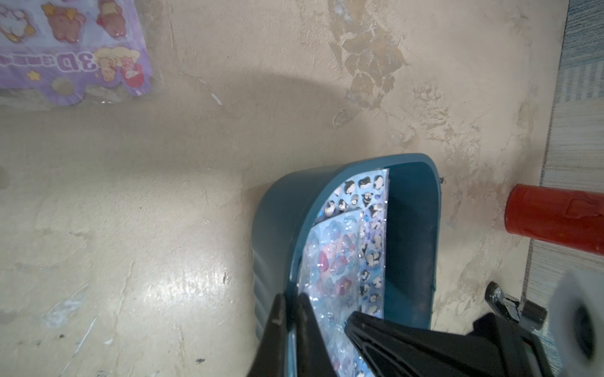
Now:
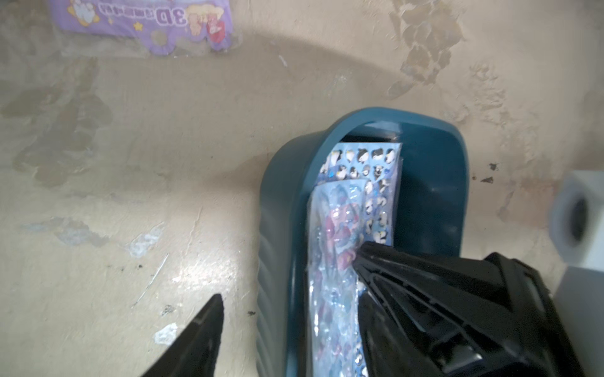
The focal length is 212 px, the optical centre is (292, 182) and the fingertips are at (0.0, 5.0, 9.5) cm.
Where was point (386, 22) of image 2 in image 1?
[326, 52]
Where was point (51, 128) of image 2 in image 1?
out of view
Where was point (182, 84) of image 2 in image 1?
[97, 135]
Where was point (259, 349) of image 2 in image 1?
out of view
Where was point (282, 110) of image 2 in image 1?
[220, 150]
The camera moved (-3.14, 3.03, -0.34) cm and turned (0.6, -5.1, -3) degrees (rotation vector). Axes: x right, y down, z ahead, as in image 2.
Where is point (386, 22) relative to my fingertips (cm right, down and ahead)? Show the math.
In image 1: (326, 52)
Lens distortion: small
Corrected for the turn = (326, 52) rotated by (-0.6, 5.1, 3) degrees = (352, 55)
Shift in x = 352 - 386 = -34 px
Pixels from centre = 352 - 292 = 60 px
Depth = (focal length · move right - pixels from centre · move ahead) / shift = (212 · (-3.14) - 60 · (-0.34)) / (-34) = (-665.68 - (-20.4)) / (-34) = -645.28 / (-34) = 19.0 cm
Right of the camera ≈ 8.5 cm
Down from the camera ≈ -13.5 cm
From the fingertips = (right, down, depth) - fingertips = (8.5, -13.5, 19.0) - (0.0, 5.0, 9.5) = (8.5, -18.5, 9.5) cm
Between the fingers? no
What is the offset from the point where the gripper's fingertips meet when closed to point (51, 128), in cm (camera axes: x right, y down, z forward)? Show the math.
In image 1: out of view, so can't triangulate
Depth ≈ 12.4 cm
Right of the camera ≈ -14.1 cm
Down from the camera ≈ -3.0 cm
From the fingertips = (right, down, depth) - fingertips = (-14.1, -3.0, 12.4) - (0.0, 5.0, 9.5) = (-14.1, -8.0, 2.9) cm
Between the fingers? no
